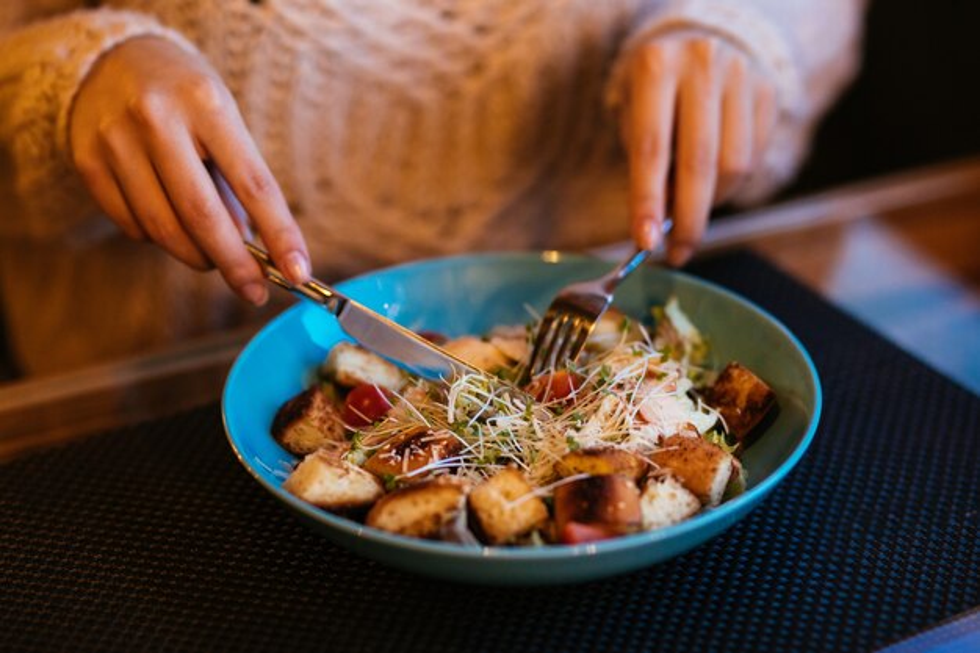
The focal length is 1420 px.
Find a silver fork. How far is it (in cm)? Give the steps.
Location: (575, 317)
Edge pixels: (522, 384), (641, 249)
Span in the image = √((641 - 522)² + (384 - 249)²) = 180 px
Actual span ≈ 7.3 cm
Depth = focal length · actual span / span in the image = 1420 · 7.3 / 180 = 57.6 cm
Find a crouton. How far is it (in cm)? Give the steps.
Location: (420, 508)
Edge pixels: (367, 523), (465, 494)
Span in the image = √((465 - 367)² + (523 - 494)²) = 102 px
Actual span ≈ 3.4 cm
Depth = focal length · actual span / span in the image = 1420 · 3.4 / 102 = 47.3 cm
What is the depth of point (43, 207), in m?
0.67
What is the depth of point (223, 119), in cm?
55.1
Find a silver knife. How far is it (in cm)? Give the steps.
Location: (371, 326)
Edge pixels: (246, 245), (481, 373)
Span in the image = √((481 - 246)² + (373 - 245)²) = 268 px
Actual span ≈ 10.4 cm
Depth = focal length · actual span / span in the image = 1420 · 10.4 / 268 = 55.1 cm
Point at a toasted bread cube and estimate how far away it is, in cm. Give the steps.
Location: (334, 483)
Edge pixels: (290, 475), (384, 492)
Span in the image = √((384 - 290)² + (492 - 475)²) = 96 px
Actual span ≈ 3.3 cm
Depth = focal length · actual span / span in the image = 1420 · 3.3 / 96 = 48.8 cm
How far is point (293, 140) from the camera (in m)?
0.71
